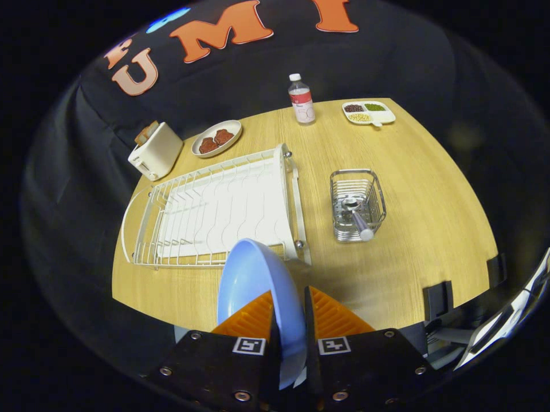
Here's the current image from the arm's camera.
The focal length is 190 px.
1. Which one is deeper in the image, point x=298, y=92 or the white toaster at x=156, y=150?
The white toaster at x=156, y=150.
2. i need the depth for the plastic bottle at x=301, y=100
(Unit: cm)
41.5 centimetres.
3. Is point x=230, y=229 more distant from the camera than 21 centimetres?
Yes.
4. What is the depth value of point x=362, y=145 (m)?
0.396 metres.
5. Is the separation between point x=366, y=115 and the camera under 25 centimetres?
No.
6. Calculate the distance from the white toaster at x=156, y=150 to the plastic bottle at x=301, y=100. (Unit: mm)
484 millimetres.
